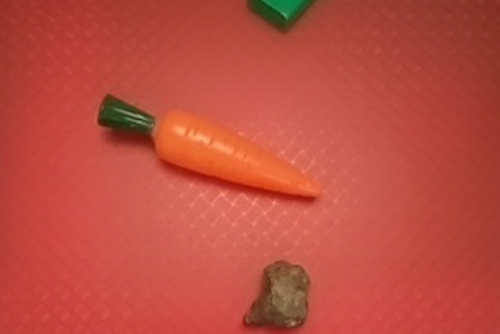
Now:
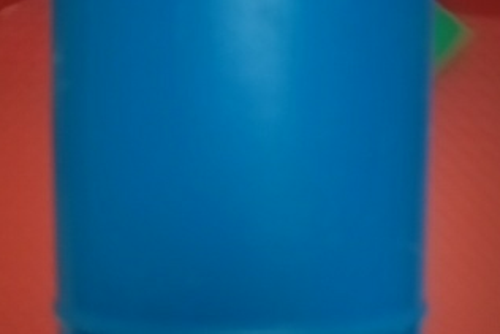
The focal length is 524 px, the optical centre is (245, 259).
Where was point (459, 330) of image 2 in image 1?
[358, 206]
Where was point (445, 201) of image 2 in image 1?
[338, 99]
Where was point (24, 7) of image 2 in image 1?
out of view
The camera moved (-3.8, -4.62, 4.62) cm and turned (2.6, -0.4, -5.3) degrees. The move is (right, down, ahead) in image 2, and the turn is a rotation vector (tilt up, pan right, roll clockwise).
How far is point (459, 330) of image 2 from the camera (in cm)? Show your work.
Match in image 1: (358, 206)
Lens distortion: small
Without the rotation = (358, 206) rotated by (-2.6, 0.4, 5.3) degrees = (365, 241)
Shift in x = 365 - 459 = -94 px
Pixels from centre = 365 - 245 = 120 px
Depth = (focal length * move right - pixels from centre * move ahead) / shift = (524 * (-3.8) - 120 * 4.62) / (-94) = (-1991.2 - 554.4) / (-94) = -2545.6 / (-94) = 27.1 cm
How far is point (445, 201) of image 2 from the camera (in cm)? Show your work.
Match in image 1: (338, 99)
Lens distortion: small
Without the rotation = (338, 99) rotated by (-2.6, 0.4, 5.3) degrees = (354, 134)
Shift in x = 354 - 445 = -91 px
Pixels from centre = 354 - 245 = 109 px
Depth = (focal length * move right - pixels from centre * move ahead) / shift = (524 * (-3.8) - 109 * 4.62) / (-91) = (-1991.2 - 503.58) / (-91) = -2494.78 / (-91) = 27.4 cm
